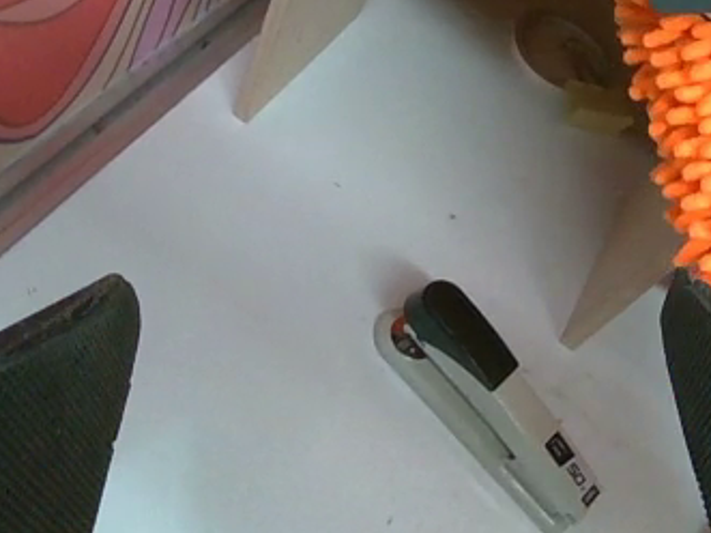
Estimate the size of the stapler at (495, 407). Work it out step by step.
Physical size ≈ 14.2 cm
Opposite edges: (405, 304), (586, 511)
Size in pixels = √((586 − 405)² + (511 − 304)²) = 275 px
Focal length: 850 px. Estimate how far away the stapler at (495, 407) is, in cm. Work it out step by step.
Depth = focal length × physical size / size in pixels = 850 × 14.2 / 275 = 43.9 cm
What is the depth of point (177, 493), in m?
0.401
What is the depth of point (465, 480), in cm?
45.7
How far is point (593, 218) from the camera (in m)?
0.603
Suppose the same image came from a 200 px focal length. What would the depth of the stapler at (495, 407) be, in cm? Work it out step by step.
Depth = focal length × physical size / size in pixels = 200 × 14.2 / 275 = 10.3 cm
